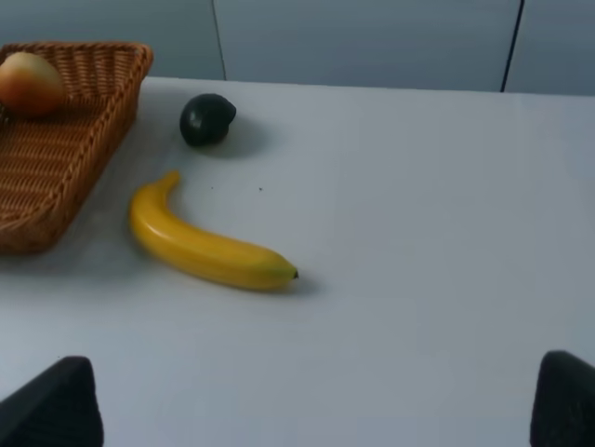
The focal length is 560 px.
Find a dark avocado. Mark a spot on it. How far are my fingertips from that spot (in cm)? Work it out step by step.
Where the fingertips would meet: pixel (311, 365), depth ≈ 12.0 cm
Dark avocado: pixel (206, 119), depth ≈ 57.5 cm
Forward = object depth − fingertip depth = 57.5 − 12.0 = 45.5 cm
Right of the fingertips ≈ -9.7 cm
Down from the fingertips ≈ -13.6 cm
Distance = √(forward² + right² + down²) = √(45.5² + (-9.7)² + (-13.6)²) = 48.5 cm
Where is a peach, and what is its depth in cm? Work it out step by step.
Pixel: (31, 83)
Edges: (33, 54), (33, 117)
Size in pixels = 117 − 54 = 63 px
Physical size ≈ 6.6 cm
Depth = focal length × physical size ÷ size in pixels = 560 × 6.6 ÷ 63 = 58.7 cm
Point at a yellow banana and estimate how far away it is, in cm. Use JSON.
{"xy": [203, 243], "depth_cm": 45.4}
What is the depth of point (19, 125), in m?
0.619
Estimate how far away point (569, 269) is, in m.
0.469
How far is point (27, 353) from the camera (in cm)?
42.9
